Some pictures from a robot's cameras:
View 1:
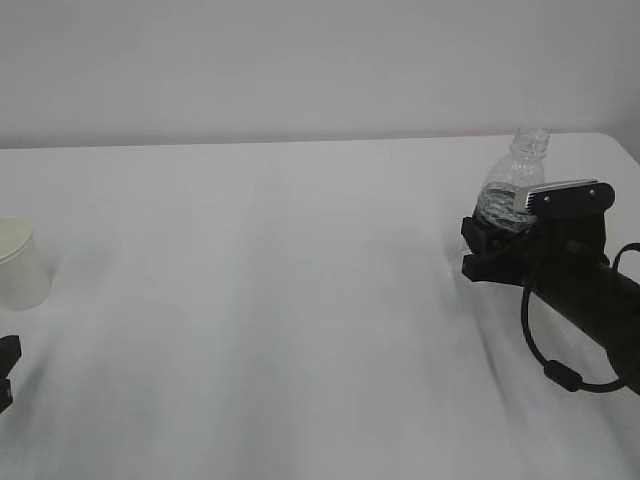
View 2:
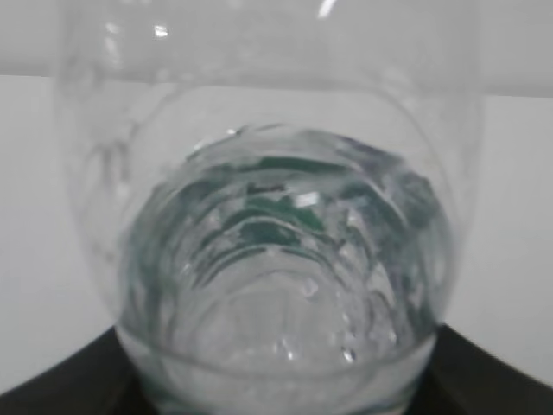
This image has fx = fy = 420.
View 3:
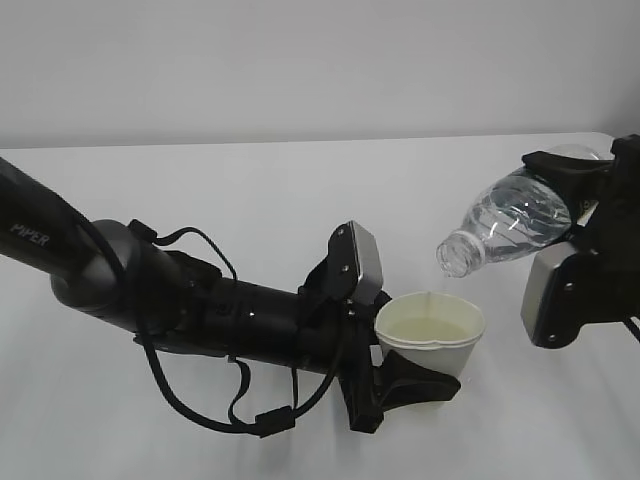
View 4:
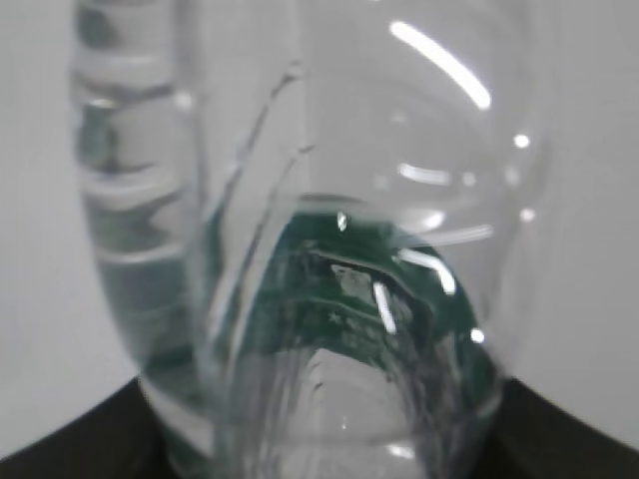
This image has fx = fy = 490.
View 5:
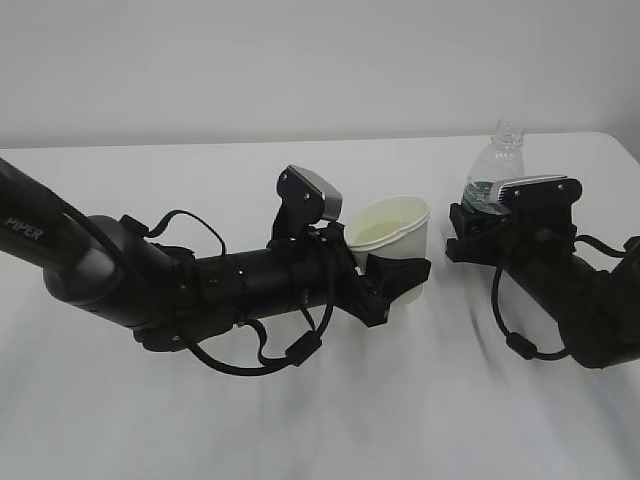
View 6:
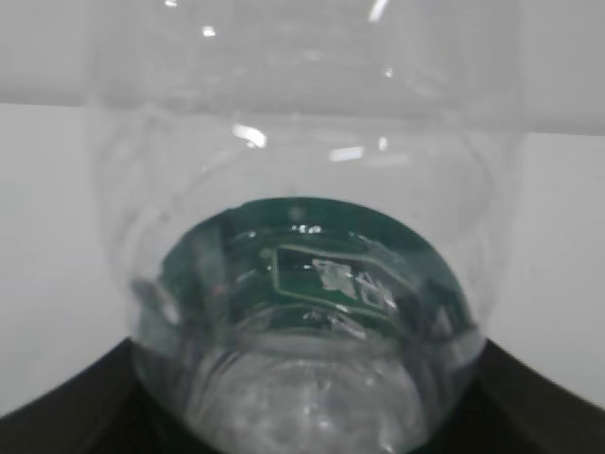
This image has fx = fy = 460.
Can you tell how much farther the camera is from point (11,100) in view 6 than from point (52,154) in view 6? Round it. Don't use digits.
nine centimetres
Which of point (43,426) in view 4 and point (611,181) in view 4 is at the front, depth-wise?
point (43,426) in view 4
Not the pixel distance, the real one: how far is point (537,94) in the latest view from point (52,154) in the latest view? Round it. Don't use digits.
thirty-two centimetres
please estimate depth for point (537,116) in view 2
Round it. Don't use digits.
thirty-three centimetres
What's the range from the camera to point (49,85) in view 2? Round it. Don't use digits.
forty-two centimetres
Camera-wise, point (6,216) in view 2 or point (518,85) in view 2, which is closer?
point (6,216) in view 2
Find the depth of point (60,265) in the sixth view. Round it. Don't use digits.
twenty-one centimetres
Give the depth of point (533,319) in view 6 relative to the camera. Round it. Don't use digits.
eighteen centimetres
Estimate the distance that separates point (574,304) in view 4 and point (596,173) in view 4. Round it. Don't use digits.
nine centimetres
